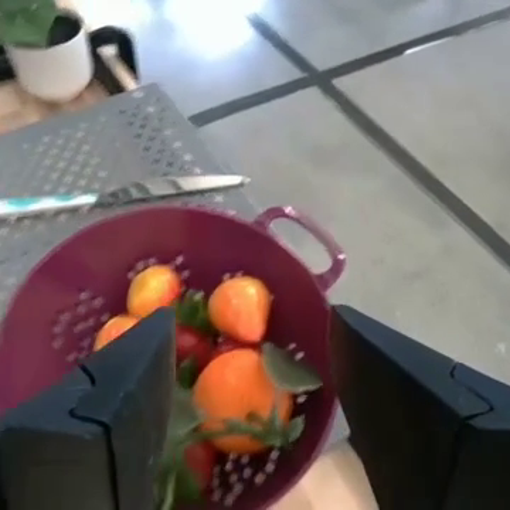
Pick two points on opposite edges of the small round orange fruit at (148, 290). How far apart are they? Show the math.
True span ~ 3.0 cm
Edge pixels: (127, 301), (178, 276)
Span in pixels = sqrt((178 - 127)**2 + (301 - 276)**2) = 57 px
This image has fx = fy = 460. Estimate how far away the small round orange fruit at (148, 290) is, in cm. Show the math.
Distance = focal length * true span / span in pixels = 460 * 3.0 / 57 = 24.2 cm
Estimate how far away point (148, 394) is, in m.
0.077
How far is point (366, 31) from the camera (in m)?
2.215
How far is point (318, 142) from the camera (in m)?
1.786
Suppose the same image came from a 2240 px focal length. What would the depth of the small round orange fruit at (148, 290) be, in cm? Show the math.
Distance = focal length * true span / span in pixels = 2240 * 3.0 / 57 = 117.9 cm
